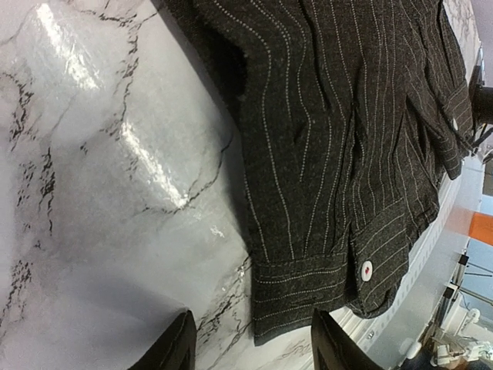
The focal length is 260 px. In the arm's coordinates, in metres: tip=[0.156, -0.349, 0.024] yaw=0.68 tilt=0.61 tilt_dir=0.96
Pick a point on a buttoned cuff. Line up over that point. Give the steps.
Buttoned cuff: pixel (308, 297)
Spot straight below the gripper: (233, 304)
Offset right in the picture ≈ 0.033 m
Offset up in the picture ≈ -0.004 m
Picture right, in the arm's axes = (cos(yaw), sin(yaw)) = (cos(0.68), sin(0.68)) = (0.778, 0.629)
Picture up, in the arm's axes = (-sin(yaw), cos(yaw)) = (-0.629, 0.778)
Move = offset right × picture right + offset up × picture up = 0.033 × (0.778, 0.629) + (-0.004) × (-0.629, 0.778) = (0.028, 0.018) m
Target = tip + move = (0.156, -0.349) + (0.028, 0.018) = (0.184, -0.331) m
Length of the move = √(0.028² + 0.018²) = 0.033 m
Lined up before the move (within 0.02 m)? 0.033 ≥ 0.02, so no
